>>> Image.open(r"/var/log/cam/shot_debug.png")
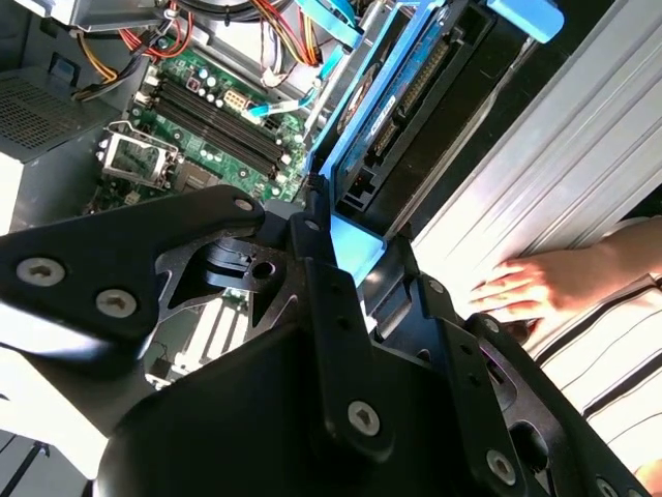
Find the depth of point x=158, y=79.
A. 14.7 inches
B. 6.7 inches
A. 14.7 inches
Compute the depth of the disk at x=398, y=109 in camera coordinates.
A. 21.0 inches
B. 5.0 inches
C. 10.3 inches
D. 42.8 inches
B. 5.0 inches
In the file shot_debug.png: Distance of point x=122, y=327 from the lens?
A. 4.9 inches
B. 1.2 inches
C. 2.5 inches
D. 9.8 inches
C. 2.5 inches
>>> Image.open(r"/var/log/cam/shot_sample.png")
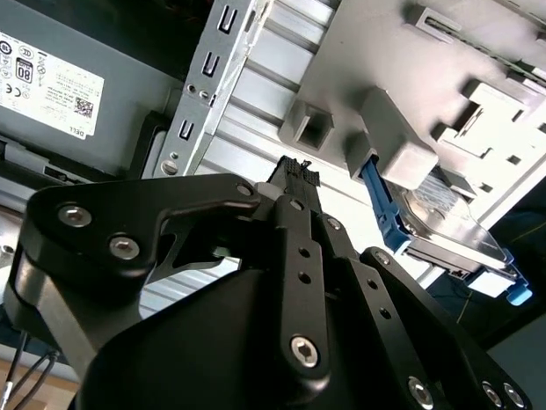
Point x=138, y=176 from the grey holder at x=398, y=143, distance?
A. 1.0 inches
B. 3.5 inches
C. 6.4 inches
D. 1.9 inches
C. 6.4 inches
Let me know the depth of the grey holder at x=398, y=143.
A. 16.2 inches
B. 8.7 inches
B. 8.7 inches
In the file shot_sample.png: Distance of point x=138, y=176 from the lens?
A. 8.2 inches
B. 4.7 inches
A. 8.2 inches
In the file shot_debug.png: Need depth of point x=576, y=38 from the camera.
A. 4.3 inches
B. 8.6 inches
B. 8.6 inches
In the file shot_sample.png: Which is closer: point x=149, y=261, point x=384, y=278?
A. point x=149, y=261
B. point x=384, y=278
A. point x=149, y=261
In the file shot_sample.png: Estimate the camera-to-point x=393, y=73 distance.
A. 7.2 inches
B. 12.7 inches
B. 12.7 inches
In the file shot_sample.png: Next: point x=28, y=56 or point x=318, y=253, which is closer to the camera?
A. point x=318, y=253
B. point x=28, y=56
A. point x=318, y=253
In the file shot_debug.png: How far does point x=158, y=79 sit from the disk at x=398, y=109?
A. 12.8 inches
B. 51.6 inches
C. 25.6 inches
A. 12.8 inches
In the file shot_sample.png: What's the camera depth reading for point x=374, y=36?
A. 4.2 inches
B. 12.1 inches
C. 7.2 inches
B. 12.1 inches
